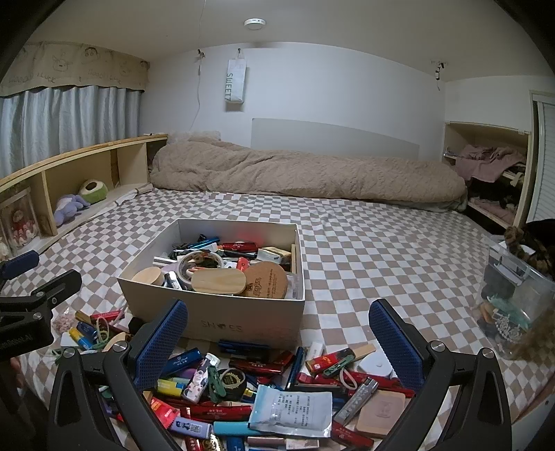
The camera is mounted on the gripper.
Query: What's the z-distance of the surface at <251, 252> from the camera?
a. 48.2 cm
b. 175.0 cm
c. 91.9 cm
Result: a.
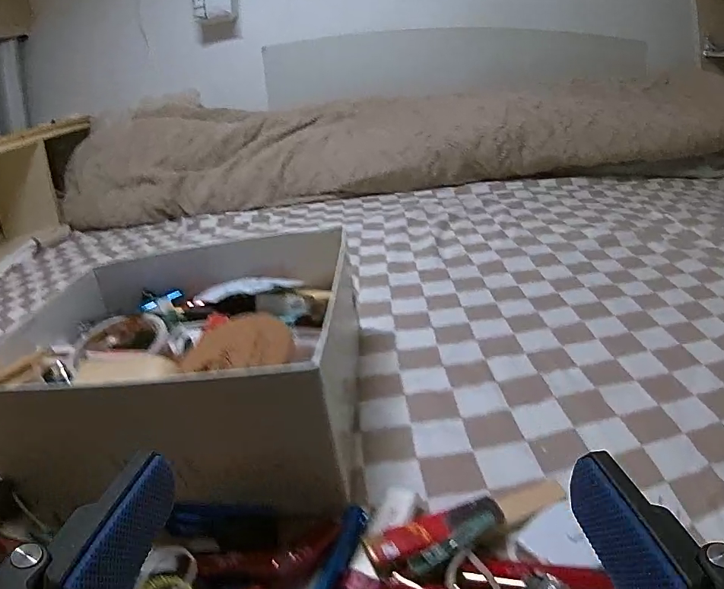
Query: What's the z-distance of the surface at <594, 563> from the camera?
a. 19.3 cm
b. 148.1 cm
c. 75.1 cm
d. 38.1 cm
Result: a.
